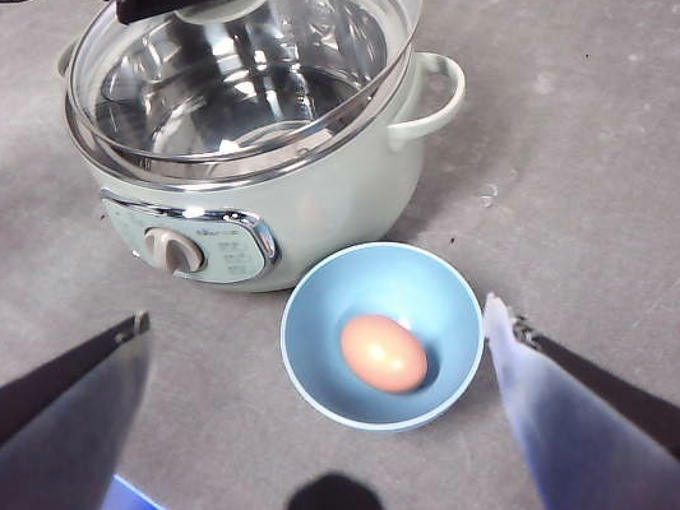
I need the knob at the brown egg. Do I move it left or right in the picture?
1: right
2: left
1
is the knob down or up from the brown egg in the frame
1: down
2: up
2
